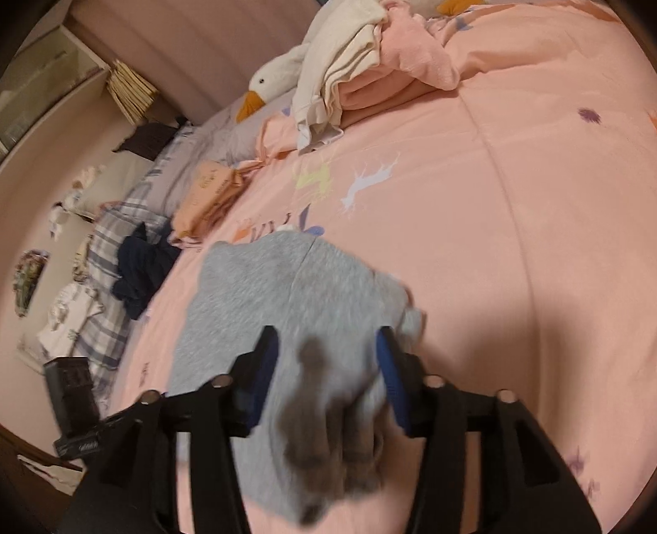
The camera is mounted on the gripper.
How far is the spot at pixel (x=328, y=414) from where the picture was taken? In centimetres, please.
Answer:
10.9 centimetres
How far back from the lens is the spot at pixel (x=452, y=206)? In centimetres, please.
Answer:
17.4 centimetres
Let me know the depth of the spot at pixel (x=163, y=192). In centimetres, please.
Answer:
73.2 centimetres
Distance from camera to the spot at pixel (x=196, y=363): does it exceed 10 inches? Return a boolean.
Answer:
False
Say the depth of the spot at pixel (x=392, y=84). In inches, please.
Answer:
10.8 inches
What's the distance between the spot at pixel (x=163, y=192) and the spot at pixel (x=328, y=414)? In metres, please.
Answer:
0.914 metres
